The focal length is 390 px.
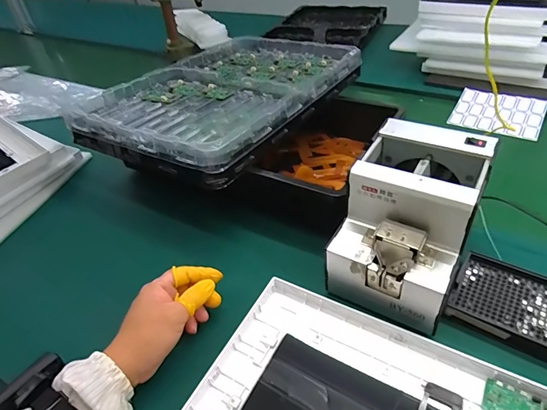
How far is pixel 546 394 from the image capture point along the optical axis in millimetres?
347

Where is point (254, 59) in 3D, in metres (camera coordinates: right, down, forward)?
(-0.042, -0.325, 0.864)

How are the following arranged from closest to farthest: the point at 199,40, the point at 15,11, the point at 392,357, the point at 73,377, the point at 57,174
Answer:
the point at 73,377, the point at 392,357, the point at 57,174, the point at 199,40, the point at 15,11

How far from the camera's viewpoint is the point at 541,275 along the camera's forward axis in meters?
0.449

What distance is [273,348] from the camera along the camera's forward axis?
41.1 cm

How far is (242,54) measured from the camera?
0.910 metres

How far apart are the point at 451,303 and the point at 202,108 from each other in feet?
1.583

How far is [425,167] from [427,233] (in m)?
0.075

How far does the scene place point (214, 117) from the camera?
0.626 m

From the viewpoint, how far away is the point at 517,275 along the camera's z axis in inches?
17.76

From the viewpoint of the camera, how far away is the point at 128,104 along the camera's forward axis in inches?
27.96

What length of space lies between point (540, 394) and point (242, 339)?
0.286 meters

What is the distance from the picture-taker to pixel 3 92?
1283mm

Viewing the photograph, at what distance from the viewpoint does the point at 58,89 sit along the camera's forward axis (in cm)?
121.5

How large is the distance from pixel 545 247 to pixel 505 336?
12.7 cm

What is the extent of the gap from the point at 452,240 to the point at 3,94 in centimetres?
144.9

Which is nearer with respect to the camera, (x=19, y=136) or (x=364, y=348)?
(x=364, y=348)

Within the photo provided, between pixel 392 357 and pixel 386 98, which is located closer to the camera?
pixel 392 357

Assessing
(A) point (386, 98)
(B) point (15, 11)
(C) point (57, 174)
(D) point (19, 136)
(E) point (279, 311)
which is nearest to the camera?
(E) point (279, 311)

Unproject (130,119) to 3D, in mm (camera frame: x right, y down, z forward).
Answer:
(-236, -140, 635)

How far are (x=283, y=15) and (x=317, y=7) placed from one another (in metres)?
0.138

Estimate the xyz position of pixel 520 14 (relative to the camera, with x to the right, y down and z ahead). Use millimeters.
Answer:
(484, -372, 755)
